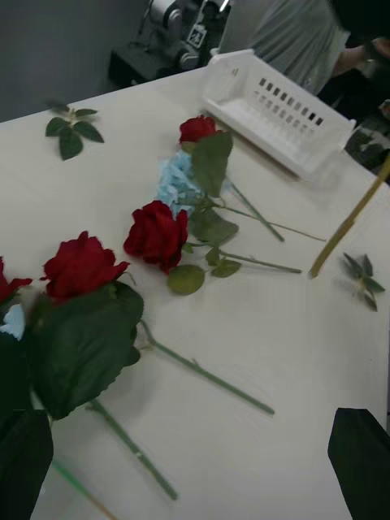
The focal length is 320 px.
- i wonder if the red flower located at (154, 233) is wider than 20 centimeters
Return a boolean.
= false
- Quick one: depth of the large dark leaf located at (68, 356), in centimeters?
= 26.8
